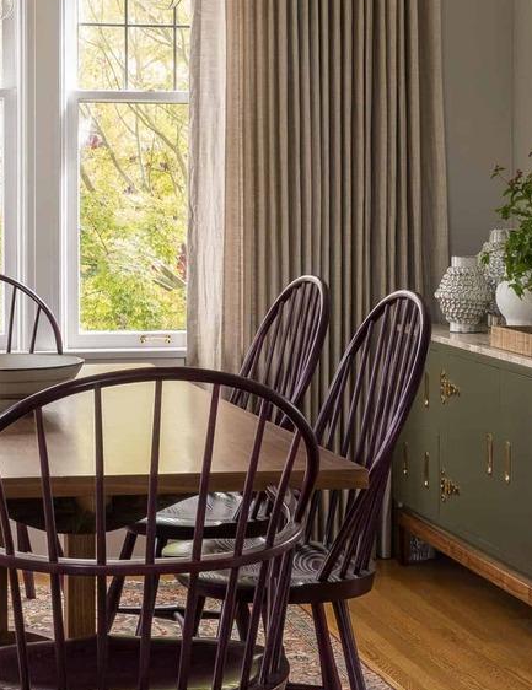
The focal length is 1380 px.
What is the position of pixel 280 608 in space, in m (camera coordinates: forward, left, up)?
(2.14, -0.02, -0.41)

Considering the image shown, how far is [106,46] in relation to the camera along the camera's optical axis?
5.06 metres

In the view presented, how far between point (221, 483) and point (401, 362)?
28.5 inches

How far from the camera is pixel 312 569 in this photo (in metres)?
2.85

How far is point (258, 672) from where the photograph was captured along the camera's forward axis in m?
2.18

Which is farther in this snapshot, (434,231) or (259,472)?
(434,231)

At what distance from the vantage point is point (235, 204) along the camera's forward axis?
196 inches

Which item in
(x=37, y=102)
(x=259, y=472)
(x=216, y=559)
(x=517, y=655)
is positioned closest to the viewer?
(x=216, y=559)

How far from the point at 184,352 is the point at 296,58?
1161mm

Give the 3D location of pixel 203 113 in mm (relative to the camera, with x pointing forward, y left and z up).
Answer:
(4974, 228, 841)

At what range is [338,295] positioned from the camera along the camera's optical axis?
509 centimetres

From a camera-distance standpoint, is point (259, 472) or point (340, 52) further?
point (340, 52)

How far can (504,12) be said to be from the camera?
5.28 meters

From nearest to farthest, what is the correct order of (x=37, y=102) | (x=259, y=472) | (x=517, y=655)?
1. (x=259, y=472)
2. (x=517, y=655)
3. (x=37, y=102)

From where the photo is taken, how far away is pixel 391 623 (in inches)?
169

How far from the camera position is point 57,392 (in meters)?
1.89

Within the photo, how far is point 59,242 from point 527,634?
7.06ft

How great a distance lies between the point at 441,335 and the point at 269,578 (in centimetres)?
232

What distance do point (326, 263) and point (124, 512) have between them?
2712mm

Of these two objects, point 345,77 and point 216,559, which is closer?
point 216,559

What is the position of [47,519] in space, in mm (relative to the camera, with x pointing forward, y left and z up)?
(1926, 306, -245)

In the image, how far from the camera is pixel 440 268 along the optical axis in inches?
203

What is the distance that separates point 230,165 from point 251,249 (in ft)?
1.04
